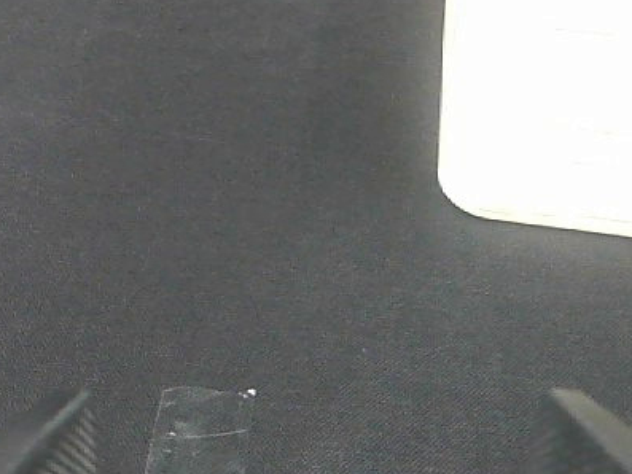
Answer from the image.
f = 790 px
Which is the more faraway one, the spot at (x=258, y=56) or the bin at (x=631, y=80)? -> spot at (x=258, y=56)
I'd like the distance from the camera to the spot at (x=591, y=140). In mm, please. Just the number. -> 395
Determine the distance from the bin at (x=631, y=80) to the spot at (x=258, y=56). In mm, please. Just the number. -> 270
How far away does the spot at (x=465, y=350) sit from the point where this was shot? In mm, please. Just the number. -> 410
